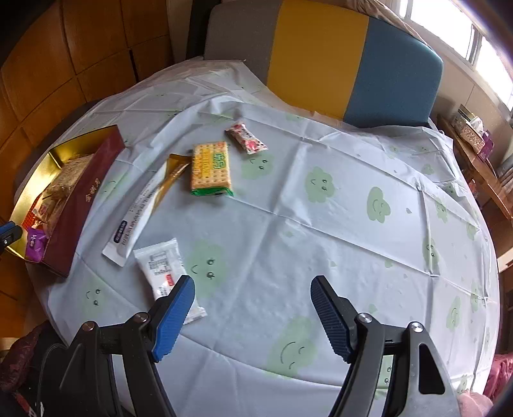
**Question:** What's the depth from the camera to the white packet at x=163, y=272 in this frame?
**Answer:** The distance from the camera to the white packet at x=163, y=272 is 17.8cm.

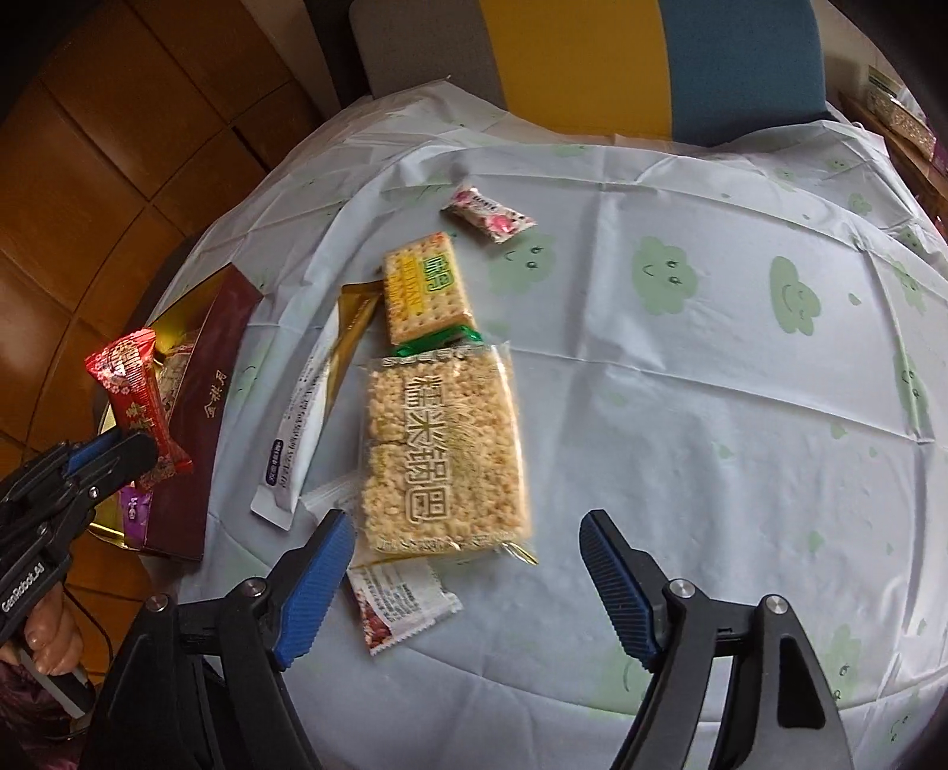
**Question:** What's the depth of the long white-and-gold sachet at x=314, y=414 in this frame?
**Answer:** The distance from the camera to the long white-and-gold sachet at x=314, y=414 is 20.5cm.

